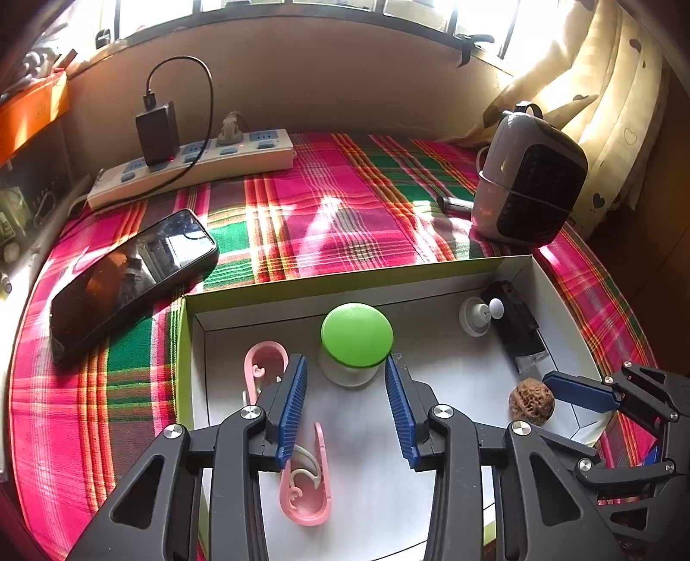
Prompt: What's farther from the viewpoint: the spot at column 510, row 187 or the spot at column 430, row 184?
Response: The spot at column 430, row 184.

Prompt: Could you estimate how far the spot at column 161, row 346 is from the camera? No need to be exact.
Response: Around 0.13 meters.

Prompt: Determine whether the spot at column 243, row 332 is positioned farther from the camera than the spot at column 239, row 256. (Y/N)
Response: N.

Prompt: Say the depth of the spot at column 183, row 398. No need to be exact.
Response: Around 0.09 meters.

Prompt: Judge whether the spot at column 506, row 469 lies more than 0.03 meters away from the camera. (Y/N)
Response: Y.

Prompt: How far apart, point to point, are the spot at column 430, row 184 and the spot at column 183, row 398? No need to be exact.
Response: Around 0.32 meters.

